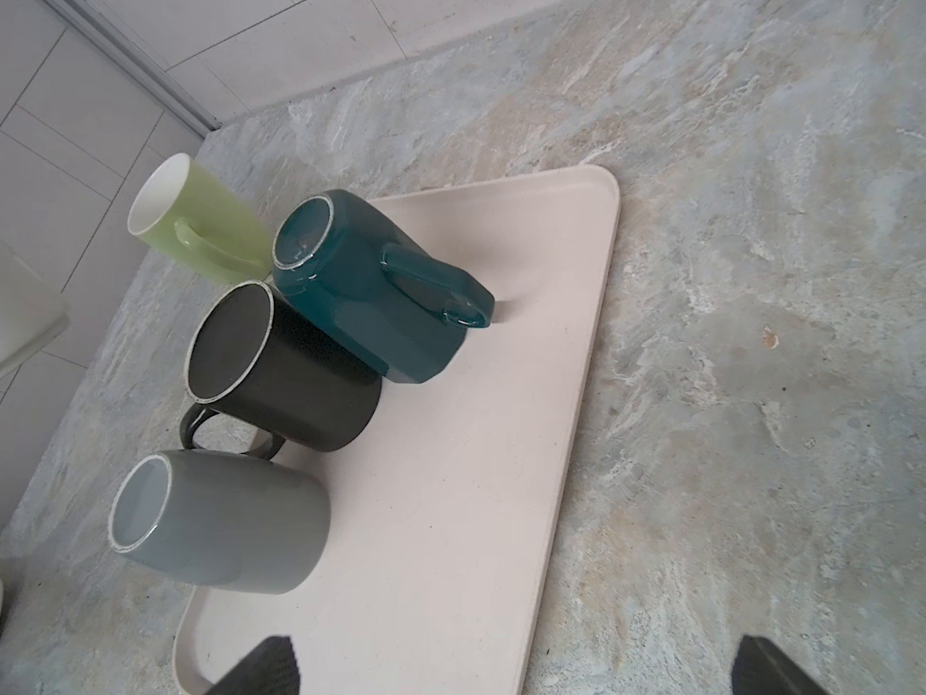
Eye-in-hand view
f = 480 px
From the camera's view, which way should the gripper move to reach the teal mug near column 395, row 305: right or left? left
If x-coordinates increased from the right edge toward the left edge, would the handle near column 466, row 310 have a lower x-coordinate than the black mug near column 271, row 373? yes
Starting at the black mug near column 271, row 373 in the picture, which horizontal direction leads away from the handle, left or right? left
